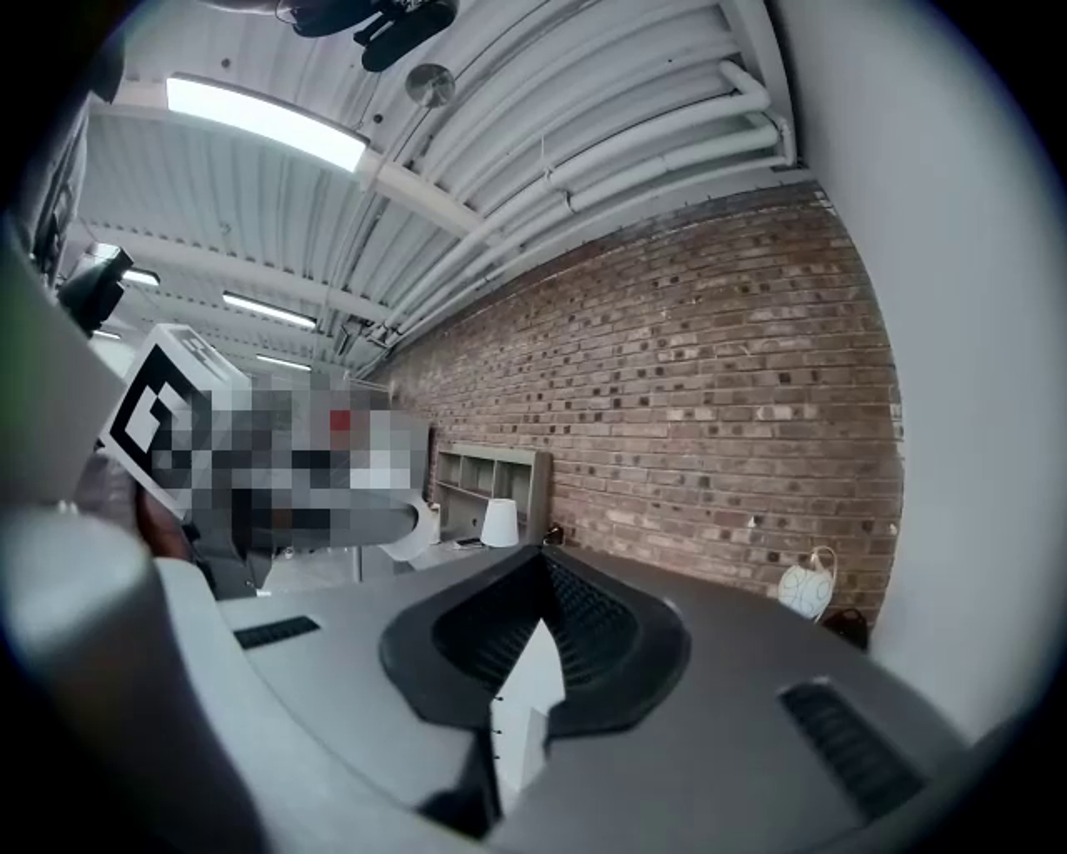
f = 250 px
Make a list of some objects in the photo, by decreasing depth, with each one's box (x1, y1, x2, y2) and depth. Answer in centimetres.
- gray shelf unit: [435, 444, 550, 544]; 145.8 cm
- white lamp: [480, 499, 518, 547]; 95.5 cm

